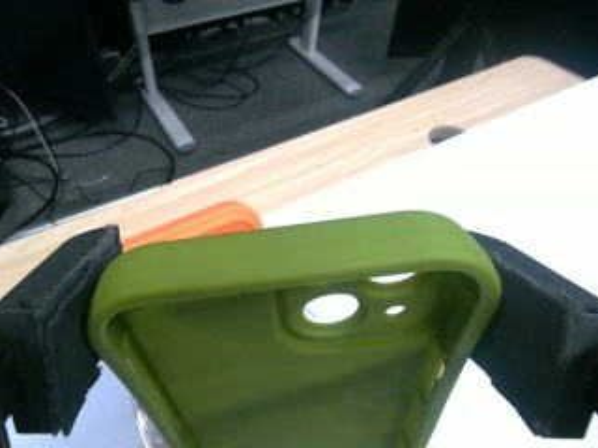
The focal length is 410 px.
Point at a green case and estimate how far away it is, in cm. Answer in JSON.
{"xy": [245, 376], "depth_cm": 9.6}
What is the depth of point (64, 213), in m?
1.263
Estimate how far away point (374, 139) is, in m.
0.453
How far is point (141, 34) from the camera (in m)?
1.419
